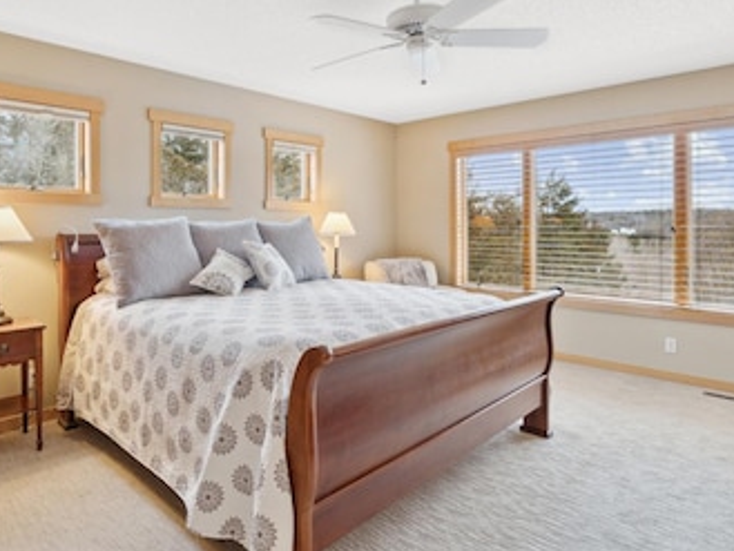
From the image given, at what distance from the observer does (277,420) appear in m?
1.83

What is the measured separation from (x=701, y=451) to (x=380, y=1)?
310 centimetres

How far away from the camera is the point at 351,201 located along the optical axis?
5825mm

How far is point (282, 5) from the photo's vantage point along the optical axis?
9.25 feet

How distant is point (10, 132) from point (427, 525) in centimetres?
335

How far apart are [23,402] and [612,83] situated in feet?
16.7

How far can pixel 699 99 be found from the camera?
4409mm

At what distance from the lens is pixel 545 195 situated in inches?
211

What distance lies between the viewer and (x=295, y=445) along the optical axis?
1785 millimetres

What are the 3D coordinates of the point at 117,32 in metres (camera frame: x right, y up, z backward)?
(-1.61, 1.56, -3.11)

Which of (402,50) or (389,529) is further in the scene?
(402,50)

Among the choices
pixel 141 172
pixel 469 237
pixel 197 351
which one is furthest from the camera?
pixel 469 237

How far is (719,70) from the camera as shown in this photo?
14.1 feet

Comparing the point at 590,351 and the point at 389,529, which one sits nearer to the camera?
the point at 389,529

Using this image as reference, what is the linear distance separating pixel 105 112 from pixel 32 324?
1597mm

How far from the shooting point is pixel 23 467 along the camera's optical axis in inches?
110

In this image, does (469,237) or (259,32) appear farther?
(469,237)

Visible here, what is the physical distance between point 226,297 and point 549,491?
2003 mm

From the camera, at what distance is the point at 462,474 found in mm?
2960

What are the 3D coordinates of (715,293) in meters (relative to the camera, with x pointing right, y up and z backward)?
(2.70, -0.10, -4.56)

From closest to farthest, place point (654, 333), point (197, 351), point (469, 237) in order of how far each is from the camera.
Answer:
point (197, 351) → point (654, 333) → point (469, 237)

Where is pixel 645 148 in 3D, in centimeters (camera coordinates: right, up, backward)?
(233, 112, -472)

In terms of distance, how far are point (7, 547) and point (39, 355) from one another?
1.10 metres
